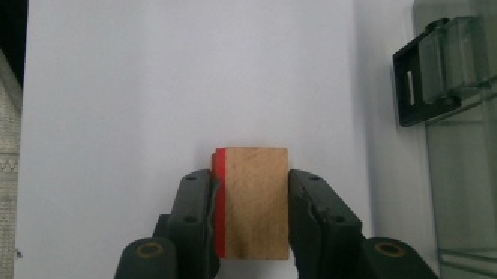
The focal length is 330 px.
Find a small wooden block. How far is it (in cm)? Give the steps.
Position in the image: (251, 203)
Edge pixels: (250, 147), (250, 258)
Span in pixels = 258 − 147 = 111 px
True span ≈ 3.0 cm
Distance = focal length × true span ÷ span in pixels = 330 × 3.0 ÷ 111 = 8.9 cm
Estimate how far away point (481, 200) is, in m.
0.097
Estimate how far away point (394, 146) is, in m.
0.121
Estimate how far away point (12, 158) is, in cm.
14.2
